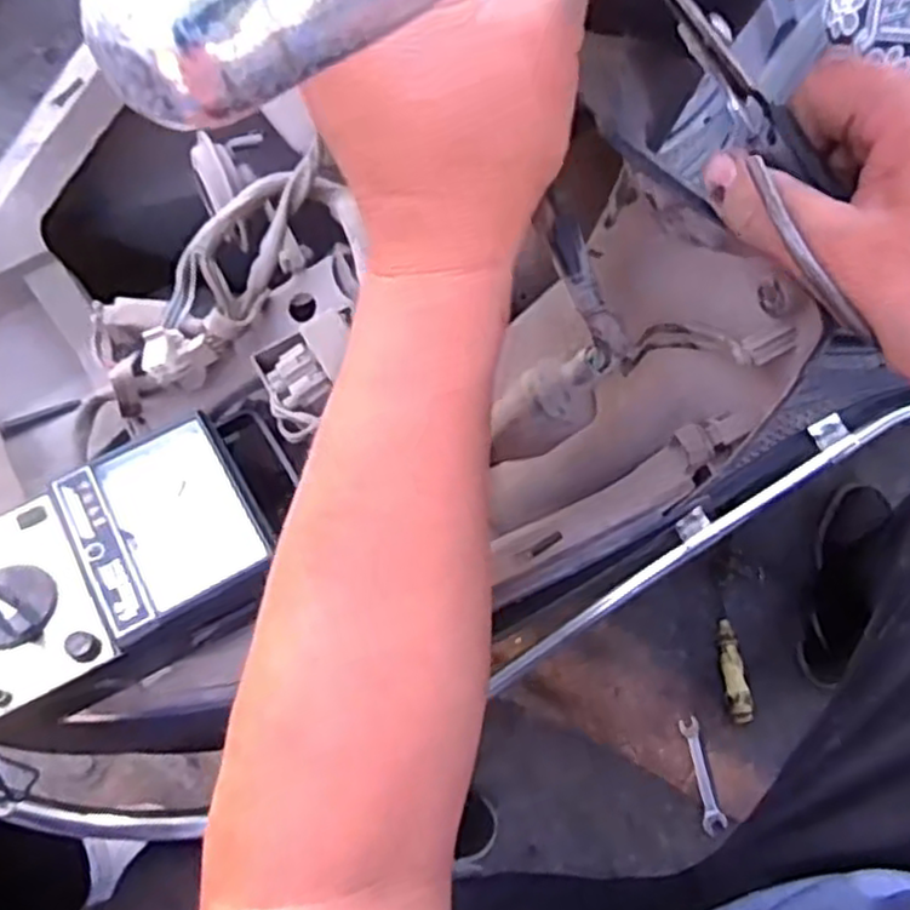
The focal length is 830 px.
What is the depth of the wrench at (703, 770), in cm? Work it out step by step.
Opposite edges: (683, 719), (719, 836)
Actual size parallel to the image plane ≈ 15.0 cm
Size in the image = √((719 − 683)² + (836 − 719)²) = 122 px
Depth = focal length × actual size / size in the image = 830 × 15.0 / 122 = 102.0 cm
